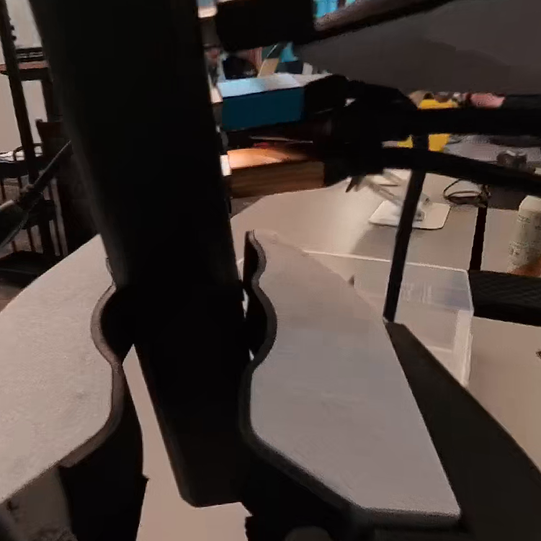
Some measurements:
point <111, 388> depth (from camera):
7.7 cm
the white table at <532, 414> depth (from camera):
57.3 cm
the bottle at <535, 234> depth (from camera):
93.6 cm
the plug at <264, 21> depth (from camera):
8.1 cm
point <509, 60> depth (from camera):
9.0 cm
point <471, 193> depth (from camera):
149.2 cm
